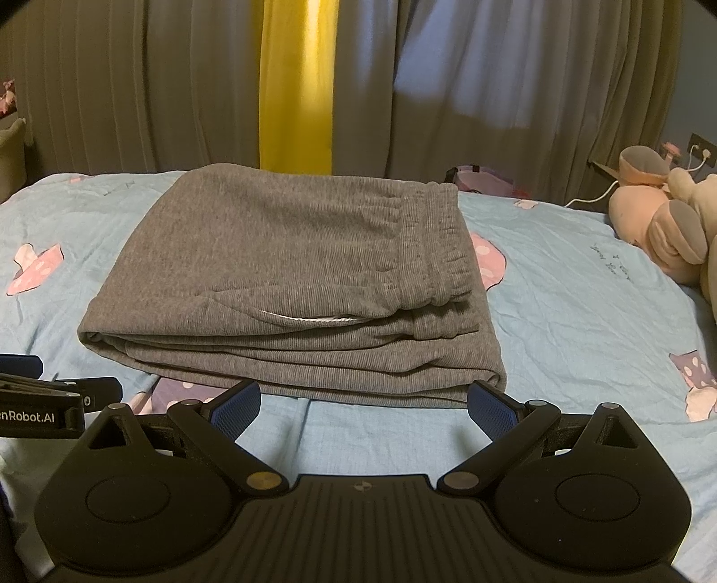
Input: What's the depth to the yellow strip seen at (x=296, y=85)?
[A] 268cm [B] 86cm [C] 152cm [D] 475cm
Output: [B]
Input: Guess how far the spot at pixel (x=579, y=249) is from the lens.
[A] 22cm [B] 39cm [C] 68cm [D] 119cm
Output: [B]
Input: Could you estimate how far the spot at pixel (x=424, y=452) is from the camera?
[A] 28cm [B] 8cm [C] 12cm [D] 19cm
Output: [D]
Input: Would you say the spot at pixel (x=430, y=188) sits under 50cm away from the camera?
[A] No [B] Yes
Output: [B]
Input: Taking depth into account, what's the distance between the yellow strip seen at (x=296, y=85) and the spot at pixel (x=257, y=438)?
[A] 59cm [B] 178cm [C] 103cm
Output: [C]
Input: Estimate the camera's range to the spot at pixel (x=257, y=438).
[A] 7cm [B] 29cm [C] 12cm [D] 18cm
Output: [D]
